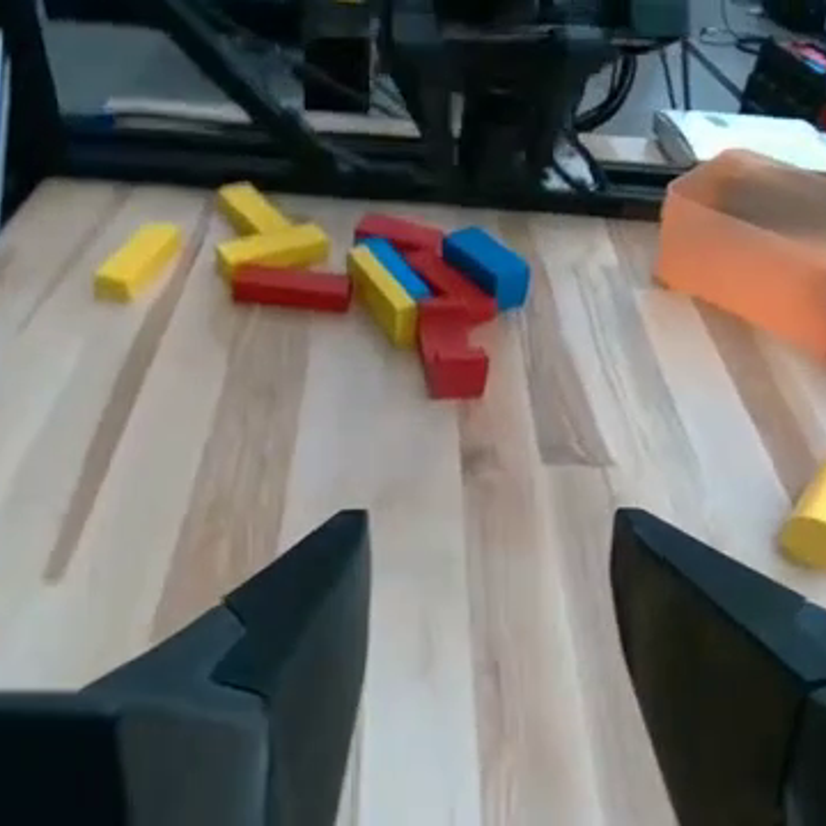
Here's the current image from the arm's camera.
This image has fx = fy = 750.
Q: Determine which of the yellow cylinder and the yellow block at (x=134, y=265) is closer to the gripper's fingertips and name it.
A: yellow cylinder
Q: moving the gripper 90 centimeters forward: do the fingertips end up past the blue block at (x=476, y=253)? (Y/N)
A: Y
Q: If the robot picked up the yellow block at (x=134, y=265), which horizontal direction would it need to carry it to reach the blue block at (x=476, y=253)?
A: right
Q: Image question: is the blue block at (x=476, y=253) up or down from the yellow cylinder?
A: up
